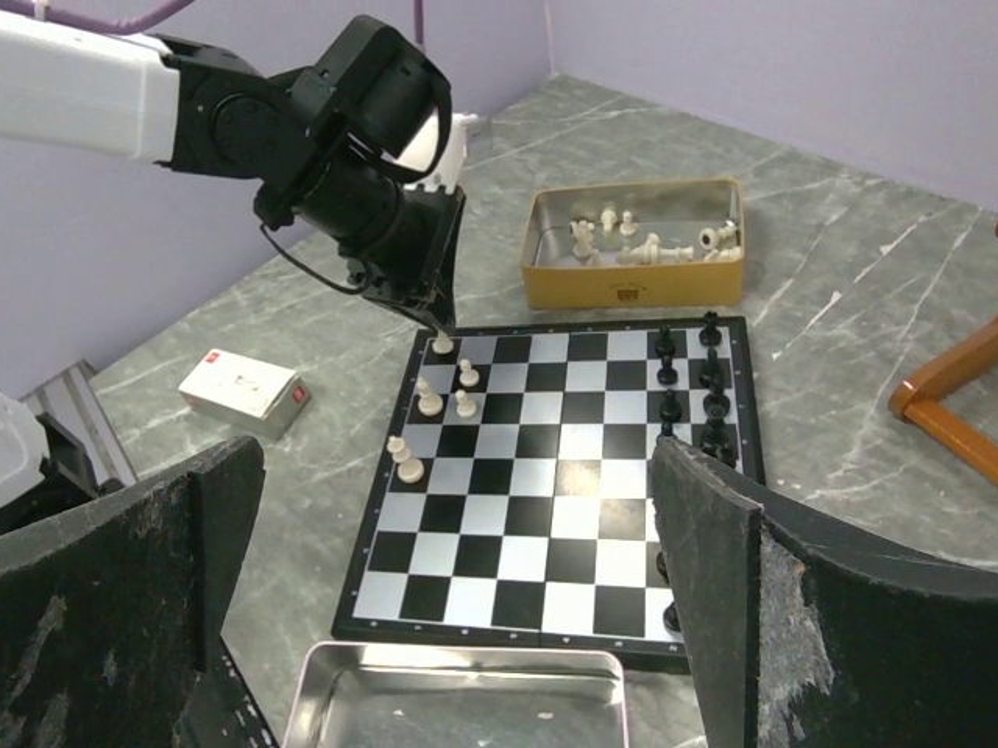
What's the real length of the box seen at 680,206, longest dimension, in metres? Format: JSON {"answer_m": 0.205}
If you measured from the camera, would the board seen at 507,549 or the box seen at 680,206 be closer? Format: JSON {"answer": "board"}
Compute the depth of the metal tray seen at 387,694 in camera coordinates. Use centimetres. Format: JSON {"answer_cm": 43.0}
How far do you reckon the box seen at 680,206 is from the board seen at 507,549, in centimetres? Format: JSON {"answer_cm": 38.2}
